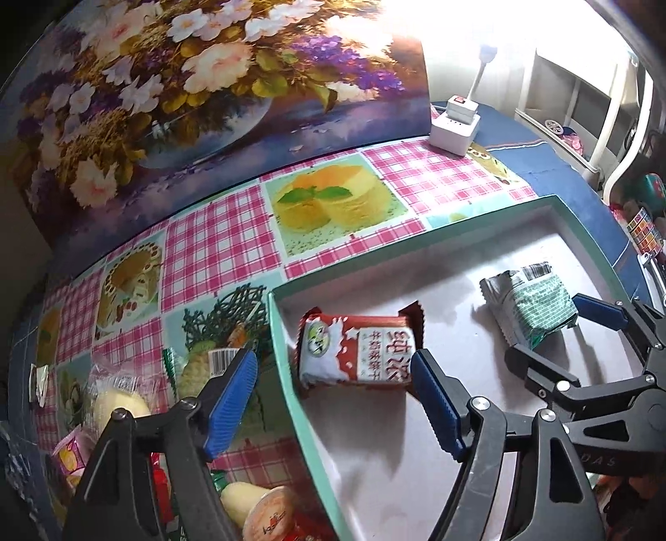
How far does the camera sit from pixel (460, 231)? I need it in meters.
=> Around 0.174m.
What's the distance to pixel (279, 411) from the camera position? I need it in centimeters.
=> Somewhere near 14.9cm.
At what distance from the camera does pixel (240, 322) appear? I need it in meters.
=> Pixel (240, 322) sits about 0.183m away.
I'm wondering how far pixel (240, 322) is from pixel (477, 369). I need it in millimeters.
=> Roughly 172mm.
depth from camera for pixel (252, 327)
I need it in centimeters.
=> 18.0cm.
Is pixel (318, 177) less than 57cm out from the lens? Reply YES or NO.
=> YES
